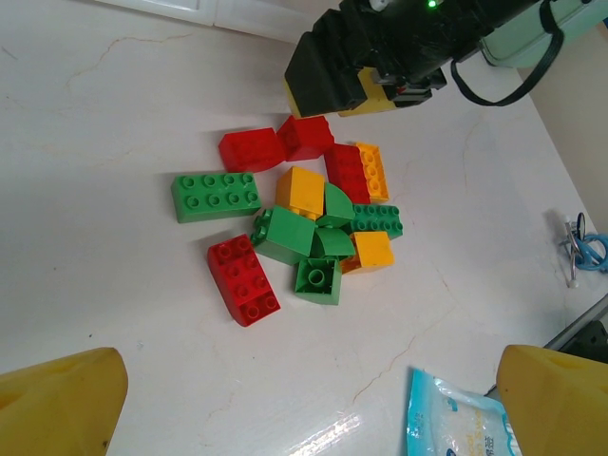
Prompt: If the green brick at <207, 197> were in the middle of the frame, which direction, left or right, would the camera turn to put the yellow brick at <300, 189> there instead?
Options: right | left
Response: right

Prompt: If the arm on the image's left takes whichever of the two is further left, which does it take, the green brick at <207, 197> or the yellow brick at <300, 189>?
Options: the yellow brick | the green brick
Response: the green brick

